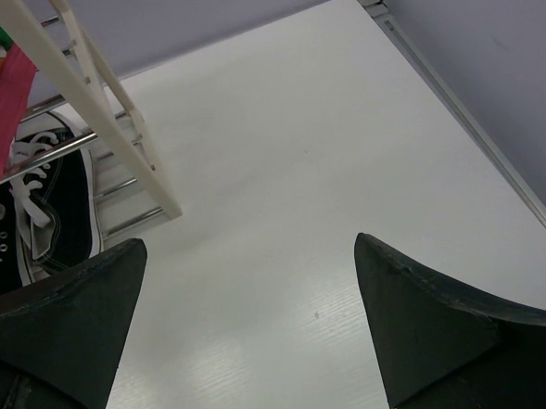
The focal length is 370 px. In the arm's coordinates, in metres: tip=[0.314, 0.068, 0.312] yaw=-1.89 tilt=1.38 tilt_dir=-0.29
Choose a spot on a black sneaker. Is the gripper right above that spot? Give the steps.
Black sneaker: pixel (58, 236)
Where the gripper would land: (295, 341)
Offset right in the picture ≈ -0.236 m
Offset up in the picture ≈ 0.095 m
Picture right, in the arm's axes = (cos(yaw), sin(yaw)) = (cos(-1.89), sin(-1.89)) = (-0.314, -0.949)
Picture up, in the arm's axes = (-sin(yaw), cos(yaw)) = (0.949, -0.314)
Move = offset right · picture right + offset up · picture up = -0.236 · (-0.314, -0.949) + 0.095 · (0.949, -0.314) = (0.164, 0.194) m
Target = tip + move = (0.314, 0.068) + (0.164, 0.194) = (0.478, 0.262) m
Distance to move = √(0.164² + 0.194²) = 0.254 m
Lined up (within 0.02 m)? 0.254 ≥ 0.02, so no
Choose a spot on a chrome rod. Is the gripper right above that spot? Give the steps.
Chrome rod: pixel (155, 211)
Where the gripper would land: (295, 341)
Offset right in the picture ≈ -0.174 m
Offset up in the picture ≈ 0.162 m
Picture right, in the arm's axes = (cos(yaw), sin(yaw)) = (cos(-1.89), sin(-1.89)) = (-0.314, -0.949)
Picture up, in the arm's axes = (-sin(yaw), cos(yaw)) = (0.949, -0.314)
Move = offset right · picture right + offset up · picture up = -0.174 · (-0.314, -0.949) + 0.162 · (0.949, -0.314) = (0.208, 0.114) m
Target = tip + move = (0.314, 0.068) + (0.208, 0.114) = (0.522, 0.182) m
Distance to move = √(0.208² + 0.114²) = 0.237 m
Lined up (within 0.02 m)? 0.237 ≥ 0.02, so no
